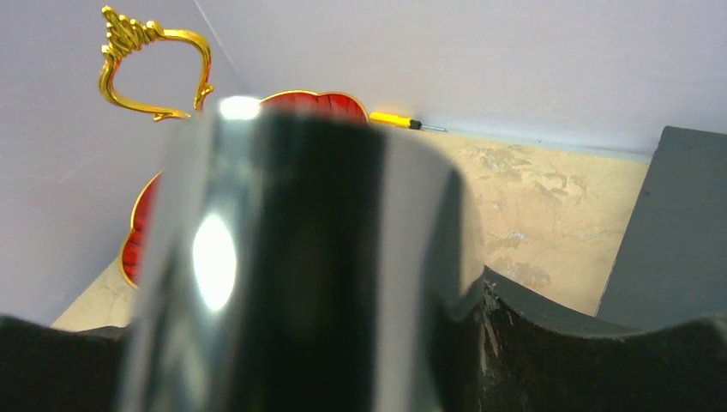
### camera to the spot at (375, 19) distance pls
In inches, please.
19.8 in.

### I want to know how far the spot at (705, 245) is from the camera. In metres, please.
0.309 m.

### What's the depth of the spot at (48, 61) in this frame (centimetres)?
50.9 cm.

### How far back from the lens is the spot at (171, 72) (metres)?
0.647 m.

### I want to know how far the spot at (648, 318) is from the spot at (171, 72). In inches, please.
29.4 in.

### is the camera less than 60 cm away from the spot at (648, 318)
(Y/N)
Y.

